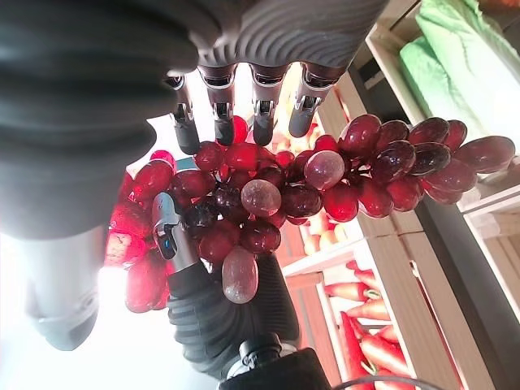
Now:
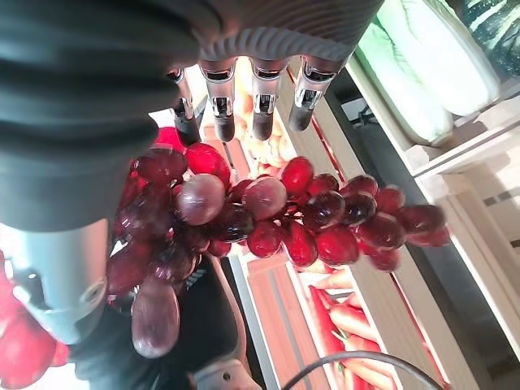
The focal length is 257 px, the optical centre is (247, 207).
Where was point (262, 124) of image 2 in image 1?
moved
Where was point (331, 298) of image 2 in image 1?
[363, 328]
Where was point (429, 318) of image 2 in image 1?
[468, 363]
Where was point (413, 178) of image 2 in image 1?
[462, 214]
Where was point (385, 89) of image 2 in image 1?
hidden
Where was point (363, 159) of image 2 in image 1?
hidden
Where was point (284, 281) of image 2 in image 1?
[314, 304]
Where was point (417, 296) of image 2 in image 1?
[457, 337]
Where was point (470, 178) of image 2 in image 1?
out of view
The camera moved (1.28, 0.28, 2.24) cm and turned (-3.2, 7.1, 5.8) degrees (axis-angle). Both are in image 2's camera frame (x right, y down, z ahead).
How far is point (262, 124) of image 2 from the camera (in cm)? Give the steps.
In image 1: it moved, so can't triangulate
Depth ~ 16.1 cm
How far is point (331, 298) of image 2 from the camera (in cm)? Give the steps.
In image 1: (363, 328)
Lens distortion: small
Without the rotation = (363, 328) rotated by (3.2, -7.1, -5.8) degrees = (334, 296)
Disparity in x = 334 - 331 = 3 px, too small to triangulate
Depth ~ 53.9 cm
